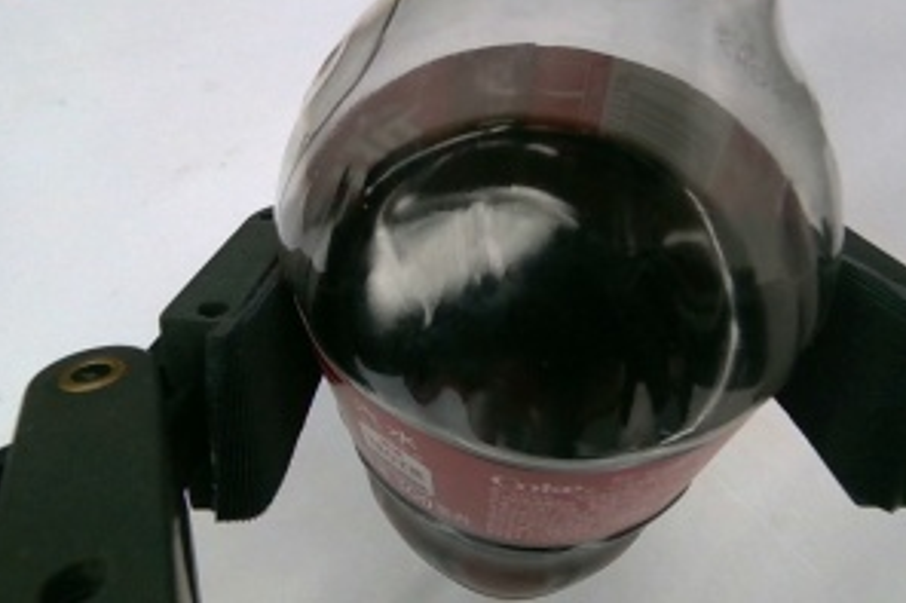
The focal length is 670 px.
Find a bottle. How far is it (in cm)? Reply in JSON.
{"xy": [561, 228], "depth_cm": 6.5}
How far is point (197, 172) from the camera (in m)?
0.271
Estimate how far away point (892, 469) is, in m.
0.075
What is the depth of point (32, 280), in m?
0.238
